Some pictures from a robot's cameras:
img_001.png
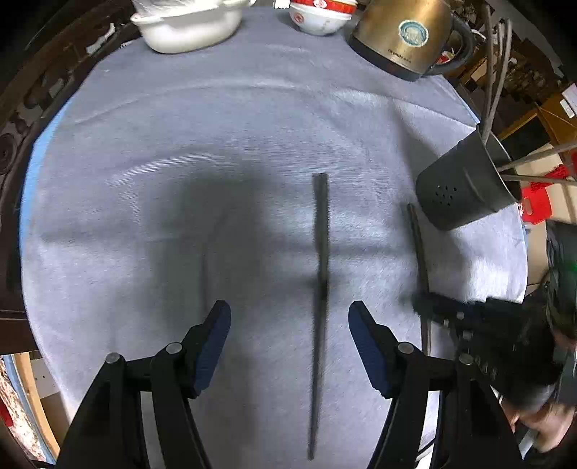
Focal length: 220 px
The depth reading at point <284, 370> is 14.1cm.
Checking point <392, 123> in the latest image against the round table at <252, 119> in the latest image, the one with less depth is the round table at <252, 119> in the latest image.
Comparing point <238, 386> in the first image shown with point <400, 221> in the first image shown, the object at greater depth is point <400, 221> in the first image shown.
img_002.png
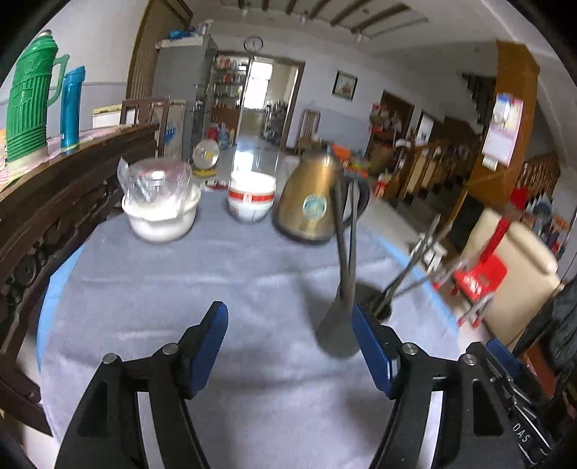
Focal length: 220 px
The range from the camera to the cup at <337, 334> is 27.1cm.
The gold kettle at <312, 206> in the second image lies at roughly 47.3cm from the camera.
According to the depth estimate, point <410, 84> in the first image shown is 26.1cm from the camera.
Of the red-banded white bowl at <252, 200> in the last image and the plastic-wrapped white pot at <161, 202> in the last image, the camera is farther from the red-banded white bowl.
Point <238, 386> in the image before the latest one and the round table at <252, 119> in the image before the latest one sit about 22.4cm from each other.
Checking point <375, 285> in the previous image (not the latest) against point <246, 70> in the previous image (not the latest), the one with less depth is point <375, 285> in the previous image (not the latest).
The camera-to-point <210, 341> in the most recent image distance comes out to 8.6cm.
